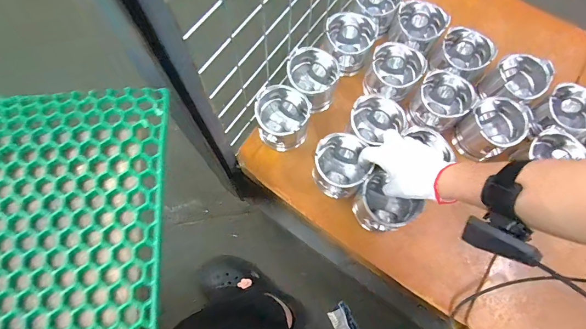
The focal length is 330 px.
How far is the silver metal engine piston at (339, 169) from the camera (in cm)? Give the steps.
Endpoints: (342, 132), (342, 198)
Actual span ≈ 11.1 cm
Apparent span = 198 - 132 = 66 px
Distance from the camera = focal length · actual span / apparent span = 330 · 11.1 / 66 = 55.5 cm
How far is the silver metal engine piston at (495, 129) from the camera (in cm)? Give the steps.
Endpoints: (465, 156), (519, 103)
Actual span ≈ 13.1 cm
Apparent span = √((519 - 465)² + (156 - 103)²) = 76 px
Distance from the camera = focal length · actual span / apparent span = 330 · 13.1 / 76 = 56.9 cm
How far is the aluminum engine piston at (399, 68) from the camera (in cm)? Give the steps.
Endpoints: (406, 45), (385, 97)
Actual span ≈ 10.1 cm
Apparent span = √((406 - 385)² + (97 - 45)²) = 56 px
Distance from the camera = focal length · actual span / apparent span = 330 · 10.1 / 56 = 59.5 cm
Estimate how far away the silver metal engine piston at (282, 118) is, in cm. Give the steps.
Endpoints: (281, 84), (281, 151)
Actual span ≈ 11.7 cm
Apparent span = 151 - 84 = 67 px
Distance from the camera = focal length · actual span / apparent span = 330 · 11.7 / 67 = 57.6 cm
